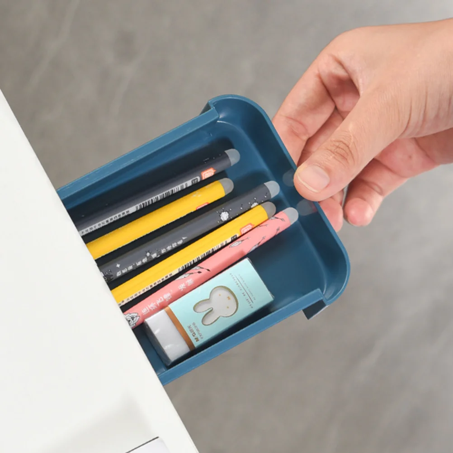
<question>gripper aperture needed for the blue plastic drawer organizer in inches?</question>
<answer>4.6</answer>
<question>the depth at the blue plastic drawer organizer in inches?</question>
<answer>13.5</answer>
